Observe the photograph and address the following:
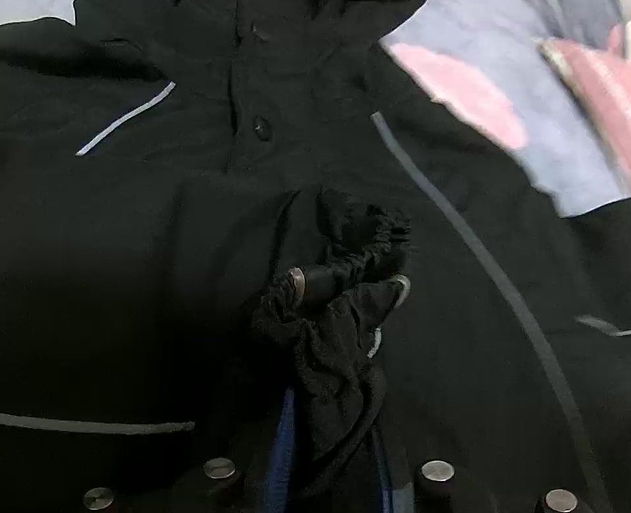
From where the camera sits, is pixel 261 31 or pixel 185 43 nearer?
pixel 185 43

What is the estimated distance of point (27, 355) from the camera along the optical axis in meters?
0.101

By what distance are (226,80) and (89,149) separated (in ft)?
0.257

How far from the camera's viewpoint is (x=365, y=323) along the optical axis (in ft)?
0.390

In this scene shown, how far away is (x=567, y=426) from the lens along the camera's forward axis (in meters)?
0.183

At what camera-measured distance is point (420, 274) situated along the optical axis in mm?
187

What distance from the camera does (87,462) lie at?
0.097 meters

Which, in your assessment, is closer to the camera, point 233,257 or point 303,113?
point 233,257

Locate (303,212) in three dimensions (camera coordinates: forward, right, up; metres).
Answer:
(0.172, -0.005, 0.019)

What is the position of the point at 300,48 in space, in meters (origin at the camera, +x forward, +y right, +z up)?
(0.217, -0.010, 0.123)

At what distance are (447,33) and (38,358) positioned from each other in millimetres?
494

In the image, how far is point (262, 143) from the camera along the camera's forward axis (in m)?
0.181

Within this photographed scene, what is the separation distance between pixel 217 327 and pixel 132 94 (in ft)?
0.378

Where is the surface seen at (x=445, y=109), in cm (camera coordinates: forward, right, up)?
(26.5, 9.1, 10.6)

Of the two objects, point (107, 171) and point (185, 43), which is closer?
point (107, 171)

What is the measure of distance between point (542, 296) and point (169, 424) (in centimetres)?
21.9

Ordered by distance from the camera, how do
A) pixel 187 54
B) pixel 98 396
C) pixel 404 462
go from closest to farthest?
pixel 404 462
pixel 98 396
pixel 187 54

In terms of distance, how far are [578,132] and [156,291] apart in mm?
584

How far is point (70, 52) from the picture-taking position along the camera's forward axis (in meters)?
0.151

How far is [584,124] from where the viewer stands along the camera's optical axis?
0.506 m

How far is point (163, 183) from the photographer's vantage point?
0.495 ft

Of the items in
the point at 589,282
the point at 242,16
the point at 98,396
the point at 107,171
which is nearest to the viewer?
the point at 98,396

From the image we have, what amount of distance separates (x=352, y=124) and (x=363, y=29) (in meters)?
0.105
